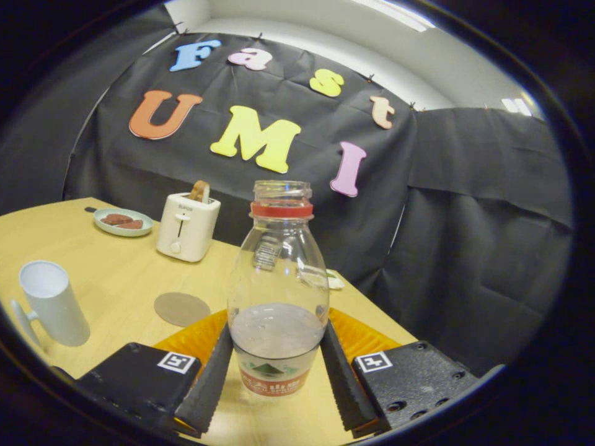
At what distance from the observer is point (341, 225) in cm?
96.1

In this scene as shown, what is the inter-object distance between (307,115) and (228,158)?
45.7 centimetres

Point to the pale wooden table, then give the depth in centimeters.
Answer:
(121, 279), 22.9 centimeters

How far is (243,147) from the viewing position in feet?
2.49

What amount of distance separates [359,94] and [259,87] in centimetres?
60.8

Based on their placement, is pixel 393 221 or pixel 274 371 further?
pixel 393 221

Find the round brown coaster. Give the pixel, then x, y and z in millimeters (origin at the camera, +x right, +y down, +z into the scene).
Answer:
(181, 308), at (-165, 142, 233)

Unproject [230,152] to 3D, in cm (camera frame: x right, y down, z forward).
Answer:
(-26.3, -33.1, 74.1)

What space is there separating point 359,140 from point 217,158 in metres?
0.71

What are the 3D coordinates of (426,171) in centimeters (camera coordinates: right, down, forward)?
(78.2, -35.8, 100.3)

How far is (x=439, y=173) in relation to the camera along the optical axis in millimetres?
925

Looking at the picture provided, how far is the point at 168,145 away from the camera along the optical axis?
648 mm

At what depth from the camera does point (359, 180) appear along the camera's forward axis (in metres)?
0.97

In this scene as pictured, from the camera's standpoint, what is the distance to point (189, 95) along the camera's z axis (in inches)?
25.51

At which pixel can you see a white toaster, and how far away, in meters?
(186,225), 0.382 meters

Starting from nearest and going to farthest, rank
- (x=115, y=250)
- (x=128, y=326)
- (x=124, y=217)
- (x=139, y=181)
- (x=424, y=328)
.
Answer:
1. (x=128, y=326)
2. (x=115, y=250)
3. (x=124, y=217)
4. (x=139, y=181)
5. (x=424, y=328)

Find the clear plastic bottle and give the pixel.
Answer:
(277,290)

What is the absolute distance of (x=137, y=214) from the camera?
521 millimetres

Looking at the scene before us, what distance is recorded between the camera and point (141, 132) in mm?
593

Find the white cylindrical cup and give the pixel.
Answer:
[52, 303]

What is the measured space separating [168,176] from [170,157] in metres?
0.09

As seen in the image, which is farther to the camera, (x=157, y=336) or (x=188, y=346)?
(x=157, y=336)
